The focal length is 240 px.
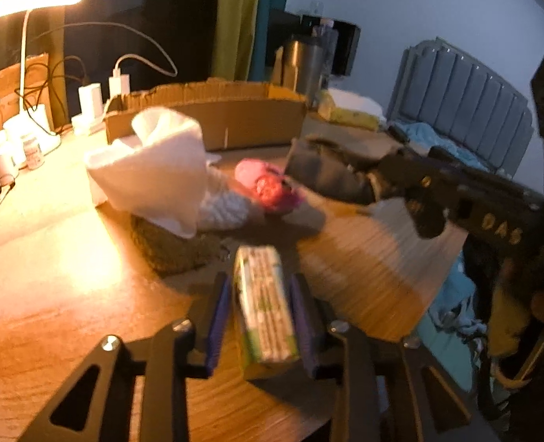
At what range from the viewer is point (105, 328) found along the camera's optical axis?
11.6cm

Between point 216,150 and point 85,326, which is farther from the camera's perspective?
point 216,150

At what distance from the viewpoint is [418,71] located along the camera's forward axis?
4.705ft

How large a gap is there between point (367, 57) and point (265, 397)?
2.240 m

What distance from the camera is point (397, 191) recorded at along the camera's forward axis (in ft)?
0.515

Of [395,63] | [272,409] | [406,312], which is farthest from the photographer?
[395,63]

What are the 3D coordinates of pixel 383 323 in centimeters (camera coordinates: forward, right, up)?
(15.5, 8.5, -7.6)

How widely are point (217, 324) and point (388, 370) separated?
65mm

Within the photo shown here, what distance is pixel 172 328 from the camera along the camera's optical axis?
0.072m

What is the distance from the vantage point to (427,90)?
1.489 meters

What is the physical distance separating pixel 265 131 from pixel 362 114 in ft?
0.836

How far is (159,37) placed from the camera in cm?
62.1

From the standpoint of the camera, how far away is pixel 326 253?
198 mm

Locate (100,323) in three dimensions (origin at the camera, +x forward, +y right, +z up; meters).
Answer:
(0.117, -0.111, -0.068)

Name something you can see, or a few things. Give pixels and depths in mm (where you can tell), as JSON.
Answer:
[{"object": "green tissue pack", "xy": [265, 313], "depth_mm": 97}, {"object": "table", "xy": [43, 301]}]

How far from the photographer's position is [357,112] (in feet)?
1.394

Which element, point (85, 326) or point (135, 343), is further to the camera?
point (85, 326)

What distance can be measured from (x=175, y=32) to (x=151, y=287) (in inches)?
38.02
